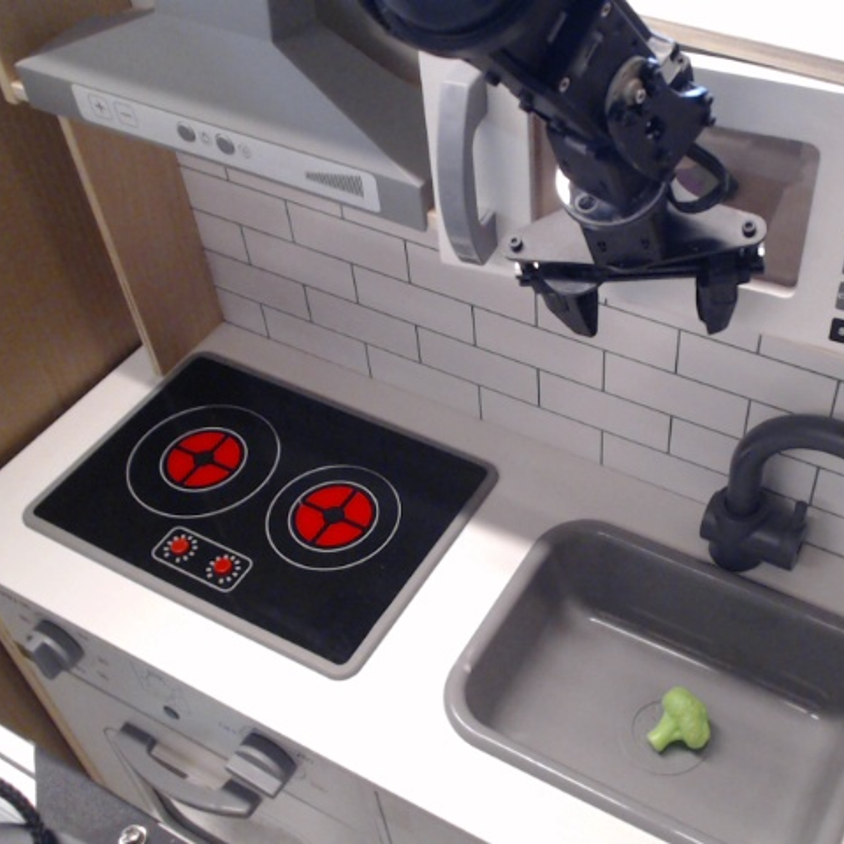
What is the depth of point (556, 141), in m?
0.353
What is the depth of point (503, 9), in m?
0.241
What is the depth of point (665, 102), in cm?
33.1
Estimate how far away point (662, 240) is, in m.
0.401
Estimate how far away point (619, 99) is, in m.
0.311
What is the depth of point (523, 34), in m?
0.269
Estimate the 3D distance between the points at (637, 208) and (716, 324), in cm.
10.3
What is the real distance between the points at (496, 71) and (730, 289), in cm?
17.8
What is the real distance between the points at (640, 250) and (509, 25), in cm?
17.0
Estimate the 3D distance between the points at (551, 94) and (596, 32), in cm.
2.1
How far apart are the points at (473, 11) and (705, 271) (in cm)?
20.6
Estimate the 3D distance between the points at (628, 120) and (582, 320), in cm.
14.9
